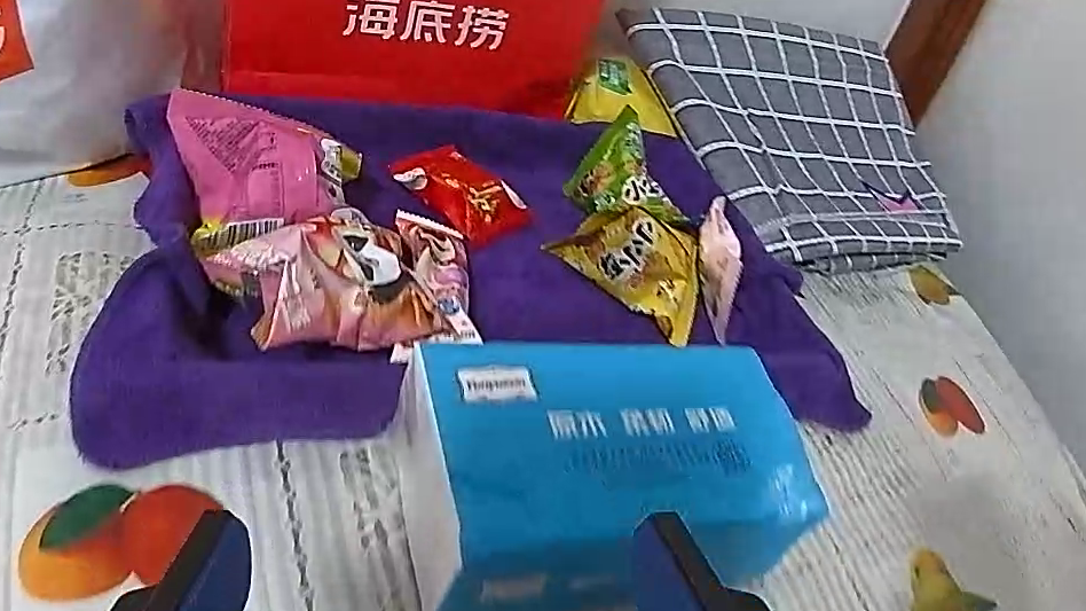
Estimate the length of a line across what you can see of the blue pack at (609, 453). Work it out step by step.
True size ≈ 9.6 cm
Edges: (598, 345), (624, 601)
Size in pixels = √((624 − 598)² + (601 − 345)²) = 257 px
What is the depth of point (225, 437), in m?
0.262
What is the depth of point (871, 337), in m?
0.423
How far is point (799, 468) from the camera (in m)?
0.245
